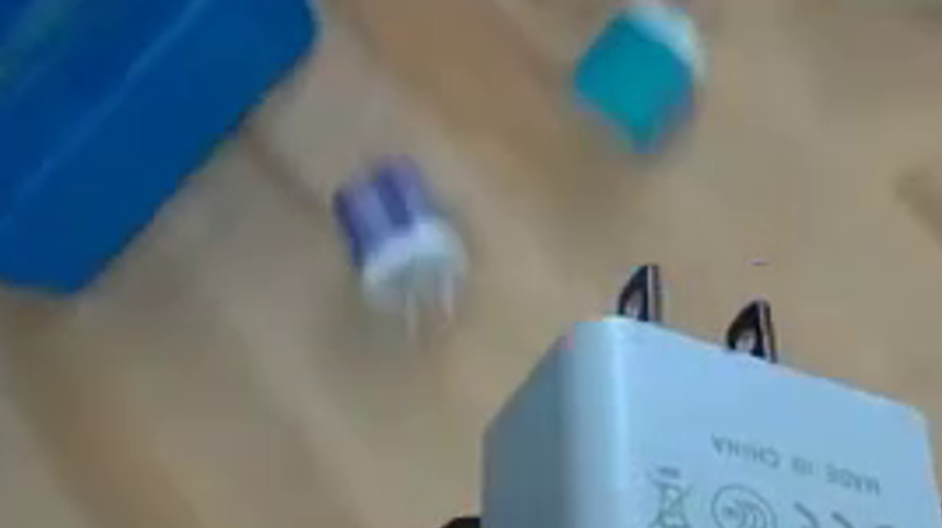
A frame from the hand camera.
Which is further off, the blue tray @ 89,22 or the teal charger block @ 642,71?
=> Out of the blue tray @ 89,22 and the teal charger block @ 642,71, the one further from the camera is the blue tray.
how wide the teal charger block @ 642,71 is?
=> For the teal charger block @ 642,71, the width is 0.037 metres.
